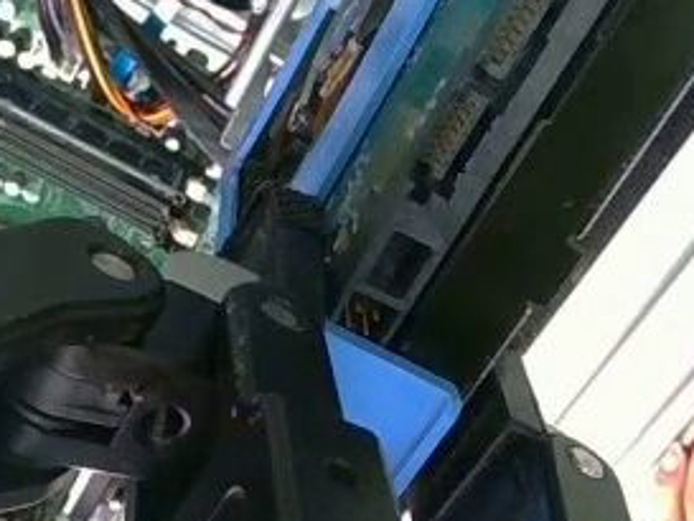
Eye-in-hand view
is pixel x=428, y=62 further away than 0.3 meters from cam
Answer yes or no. no
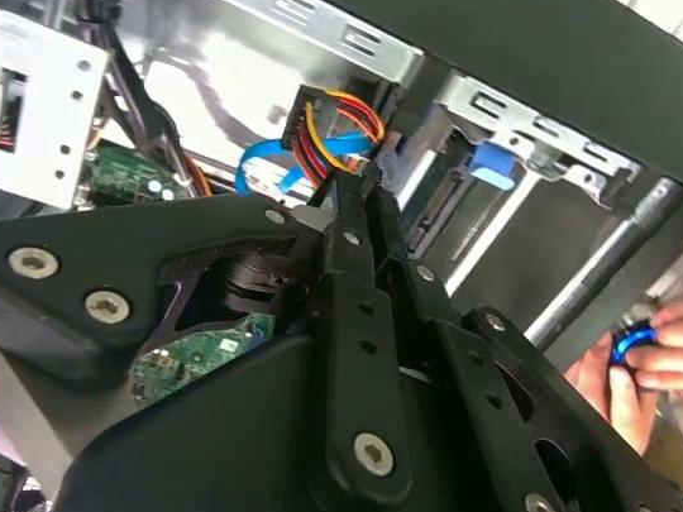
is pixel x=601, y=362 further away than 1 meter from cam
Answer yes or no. no
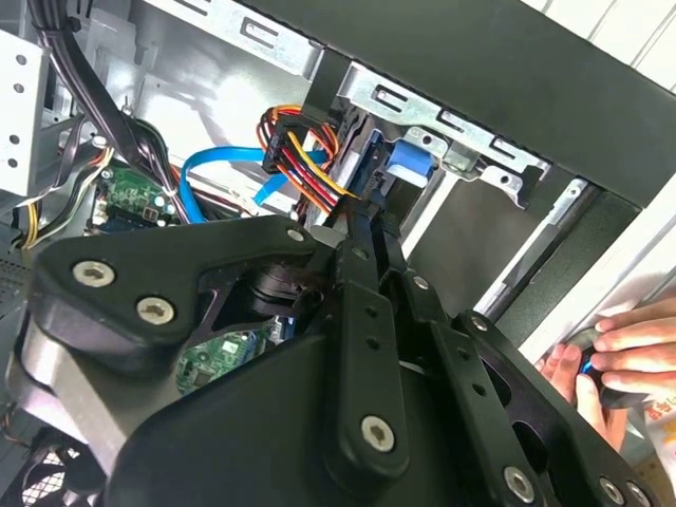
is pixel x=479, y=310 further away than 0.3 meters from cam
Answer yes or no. no
